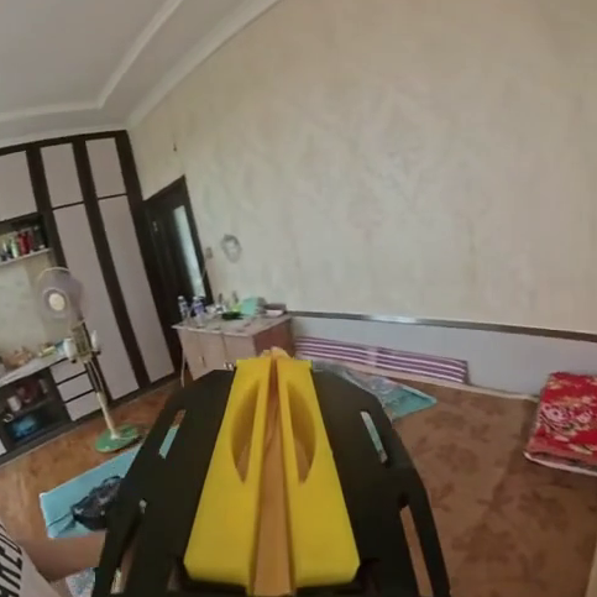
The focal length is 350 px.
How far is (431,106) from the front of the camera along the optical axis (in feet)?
5.626

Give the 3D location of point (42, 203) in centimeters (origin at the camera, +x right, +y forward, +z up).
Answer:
(-281.2, 324.3, 119.0)

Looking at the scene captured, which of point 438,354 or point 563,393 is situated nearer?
point 563,393

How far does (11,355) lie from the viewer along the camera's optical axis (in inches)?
123.98

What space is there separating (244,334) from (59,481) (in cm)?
205.6

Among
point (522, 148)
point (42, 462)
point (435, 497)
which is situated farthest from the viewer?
point (42, 462)

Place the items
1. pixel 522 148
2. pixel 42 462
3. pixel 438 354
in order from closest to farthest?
pixel 522 148, pixel 438 354, pixel 42 462

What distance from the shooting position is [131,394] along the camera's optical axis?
3.887m

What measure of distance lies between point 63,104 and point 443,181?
3644 mm

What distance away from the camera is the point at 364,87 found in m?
1.943

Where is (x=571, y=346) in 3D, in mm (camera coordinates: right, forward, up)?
(1402, 1481, -182)

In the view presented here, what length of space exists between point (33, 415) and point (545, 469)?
4.381 m

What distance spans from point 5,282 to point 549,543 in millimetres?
4937

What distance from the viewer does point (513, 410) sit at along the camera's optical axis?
157.1 centimetres

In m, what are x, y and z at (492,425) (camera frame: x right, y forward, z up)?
(0.966, 1.495, -0.580)

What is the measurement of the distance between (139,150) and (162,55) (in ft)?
4.830

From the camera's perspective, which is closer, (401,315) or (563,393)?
(563,393)

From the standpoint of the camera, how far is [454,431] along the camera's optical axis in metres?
1.525

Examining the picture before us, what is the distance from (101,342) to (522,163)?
4189 mm

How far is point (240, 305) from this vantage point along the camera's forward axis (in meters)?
3.130

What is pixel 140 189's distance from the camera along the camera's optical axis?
13.477 ft

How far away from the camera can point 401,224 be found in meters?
2.026

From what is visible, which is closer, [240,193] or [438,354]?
[438,354]
